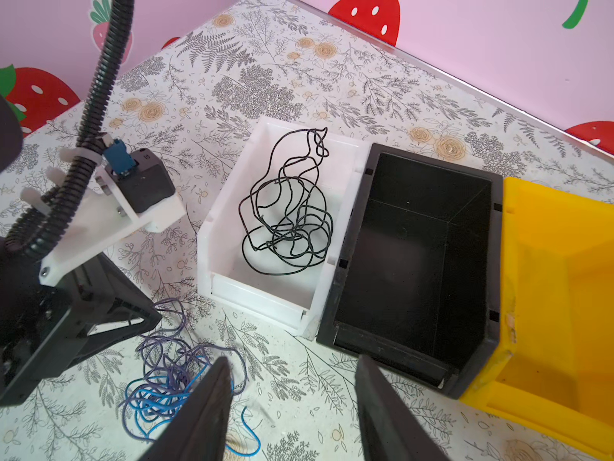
- From the wrist camera, does the yellow bin at <586, 299> show up left or right of the gripper?
- Right
- From the wrist camera, does the black bin at <427, 247> show up left or right of the gripper?
- Right
- What is the forward (approach-axis) distance from the jaw tips to the black bin at <427, 247>?
- 0.184 m
